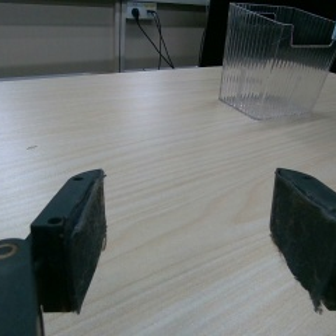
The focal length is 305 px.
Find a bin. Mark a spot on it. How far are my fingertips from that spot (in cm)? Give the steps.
Where the fingertips would meet: pixel (191, 188), depth ≈ 11.4 cm
Bin: pixel (278, 59), depth ≈ 31.5 cm
Forward = object depth − fingertip depth = 31.5 − 11.4 = 20.1 cm
Right of the fingertips ≈ 10.8 cm
Down from the fingertips ≈ -12.1 cm
Straight-line distance = √(forward² + right² + down²) = √(20.1² + 10.8² + (-12.1)²) = 25.8 cm
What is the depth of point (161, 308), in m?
0.142
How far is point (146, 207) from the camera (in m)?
0.203
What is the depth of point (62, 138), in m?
0.277
